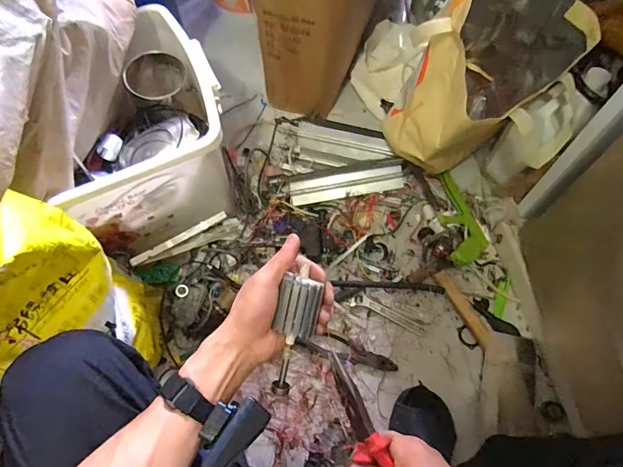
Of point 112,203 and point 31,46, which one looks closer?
point 31,46

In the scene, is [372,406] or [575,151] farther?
[372,406]

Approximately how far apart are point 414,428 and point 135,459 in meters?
0.491

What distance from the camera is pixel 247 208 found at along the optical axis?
2.979ft

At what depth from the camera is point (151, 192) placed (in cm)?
69.7

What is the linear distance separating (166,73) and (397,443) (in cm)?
82.7

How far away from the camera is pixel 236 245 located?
883 millimetres

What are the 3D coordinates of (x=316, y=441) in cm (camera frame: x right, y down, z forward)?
(0.9, 36.5, 69.2)

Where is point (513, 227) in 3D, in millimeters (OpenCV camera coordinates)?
(428, -13, 837)

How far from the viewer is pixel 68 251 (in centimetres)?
46.7

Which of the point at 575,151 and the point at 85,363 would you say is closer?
the point at 85,363

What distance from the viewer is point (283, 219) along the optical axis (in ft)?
2.970

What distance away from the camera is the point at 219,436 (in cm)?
34.6

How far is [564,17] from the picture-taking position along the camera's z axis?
0.637m

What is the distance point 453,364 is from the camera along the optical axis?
77.3 cm

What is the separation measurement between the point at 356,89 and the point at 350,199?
0.369m

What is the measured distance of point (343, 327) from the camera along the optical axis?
31.74 inches

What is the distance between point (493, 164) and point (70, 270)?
0.795 metres

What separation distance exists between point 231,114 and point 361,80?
371 mm

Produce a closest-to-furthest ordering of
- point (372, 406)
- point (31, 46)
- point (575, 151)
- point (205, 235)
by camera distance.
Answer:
point (31, 46), point (575, 151), point (372, 406), point (205, 235)

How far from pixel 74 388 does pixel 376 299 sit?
0.582 metres

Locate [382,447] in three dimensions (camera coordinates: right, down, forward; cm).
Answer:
(6.6, 19.8, 36.5)

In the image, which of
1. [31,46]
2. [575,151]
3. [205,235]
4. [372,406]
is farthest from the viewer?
[205,235]
